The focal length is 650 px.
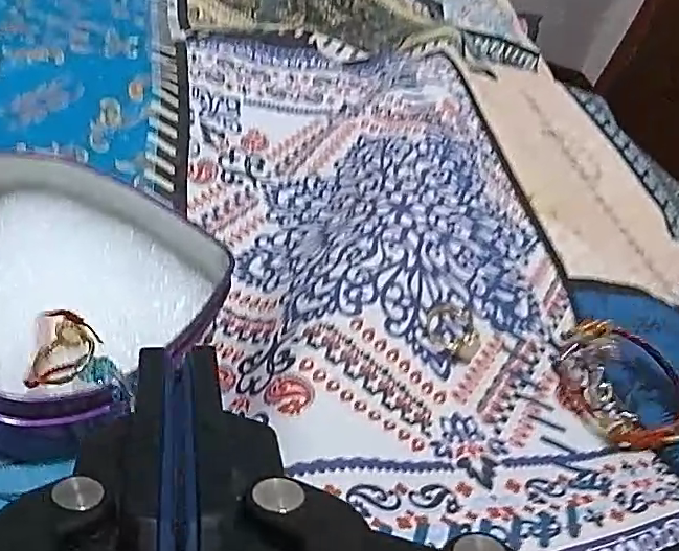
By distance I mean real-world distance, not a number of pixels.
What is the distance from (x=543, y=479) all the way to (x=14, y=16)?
1.105 feet

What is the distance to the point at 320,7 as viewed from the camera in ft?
1.546

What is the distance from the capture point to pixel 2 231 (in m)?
0.186

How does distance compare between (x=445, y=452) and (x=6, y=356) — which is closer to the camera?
(x=6, y=356)

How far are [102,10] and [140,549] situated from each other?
374 mm

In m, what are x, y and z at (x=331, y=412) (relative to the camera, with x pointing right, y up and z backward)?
(-0.001, -0.038, -0.179)

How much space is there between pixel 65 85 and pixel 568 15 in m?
2.167

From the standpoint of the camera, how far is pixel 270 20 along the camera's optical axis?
43.1cm

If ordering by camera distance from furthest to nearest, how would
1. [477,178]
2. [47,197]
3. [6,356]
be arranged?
[477,178]
[47,197]
[6,356]

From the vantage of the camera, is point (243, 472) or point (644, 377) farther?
point (644, 377)

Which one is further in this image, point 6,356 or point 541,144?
point 541,144

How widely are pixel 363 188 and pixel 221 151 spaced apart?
0.072 m

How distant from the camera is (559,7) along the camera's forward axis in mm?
2007

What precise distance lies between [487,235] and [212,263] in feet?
0.380

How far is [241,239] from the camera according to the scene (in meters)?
0.263

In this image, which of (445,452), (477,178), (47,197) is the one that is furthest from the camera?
(477,178)

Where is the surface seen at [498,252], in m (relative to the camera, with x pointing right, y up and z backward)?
(0.065, 0.008, -0.255)

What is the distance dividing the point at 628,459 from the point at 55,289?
0.194 meters

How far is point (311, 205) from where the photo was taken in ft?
0.918

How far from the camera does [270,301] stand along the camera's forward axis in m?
0.233

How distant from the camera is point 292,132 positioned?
0.322 m

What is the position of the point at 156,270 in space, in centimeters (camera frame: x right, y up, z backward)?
(-5.9, 0.1, -20.1)

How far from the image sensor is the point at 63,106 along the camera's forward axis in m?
0.266
